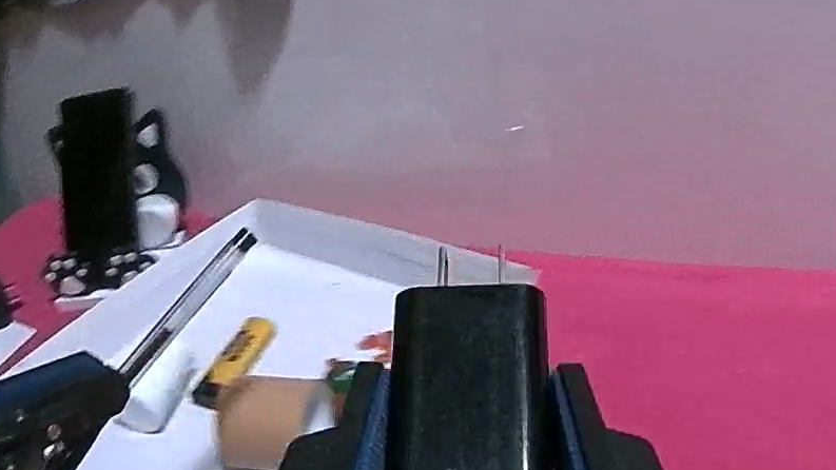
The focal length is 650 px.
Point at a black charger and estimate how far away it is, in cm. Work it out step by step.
Position in the image: (466, 390)
Opposite edges: (390, 388), (547, 388)
Size in pixels = 547 - 390 = 157 px
Actual size ~ 2.8 cm
Depth = focal length * actual size / size in pixels = 650 * 2.8 / 157 = 11.6 cm
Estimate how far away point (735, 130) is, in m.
0.410
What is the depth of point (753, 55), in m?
0.385
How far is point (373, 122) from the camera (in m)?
0.486
